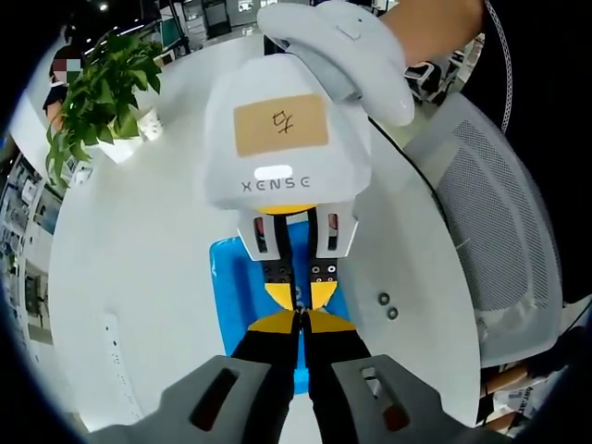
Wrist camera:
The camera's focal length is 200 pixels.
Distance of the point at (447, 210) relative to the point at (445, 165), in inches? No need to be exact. 3 inches.
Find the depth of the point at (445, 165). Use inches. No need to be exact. 10 inches.
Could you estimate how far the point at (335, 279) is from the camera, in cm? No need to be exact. 15 centimetres.
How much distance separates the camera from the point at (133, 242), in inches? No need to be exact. 10 inches.
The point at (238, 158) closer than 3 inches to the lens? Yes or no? Yes.
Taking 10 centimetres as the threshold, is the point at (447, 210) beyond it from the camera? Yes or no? Yes.
